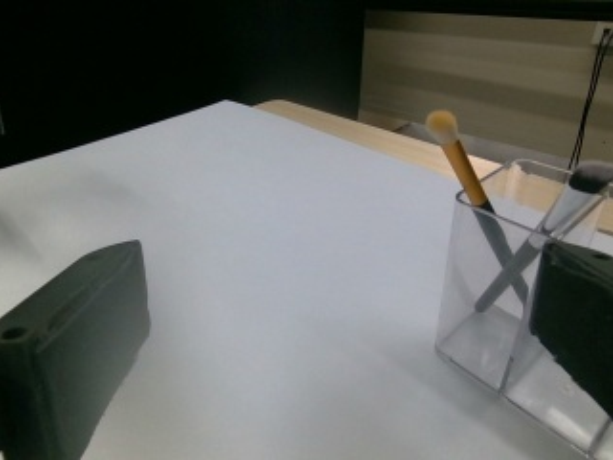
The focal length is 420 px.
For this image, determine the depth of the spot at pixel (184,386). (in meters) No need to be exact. Close to 0.23 meters.
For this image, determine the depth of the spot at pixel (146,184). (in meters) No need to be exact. Close to 0.44 meters.
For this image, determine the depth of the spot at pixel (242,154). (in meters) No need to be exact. Close to 0.49 meters.
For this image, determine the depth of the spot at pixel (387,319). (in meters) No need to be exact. Close to 0.26 meters.
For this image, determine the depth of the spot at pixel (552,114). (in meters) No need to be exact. Close to 1.33 meters.
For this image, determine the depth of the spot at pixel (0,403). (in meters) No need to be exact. Close to 0.05 meters.
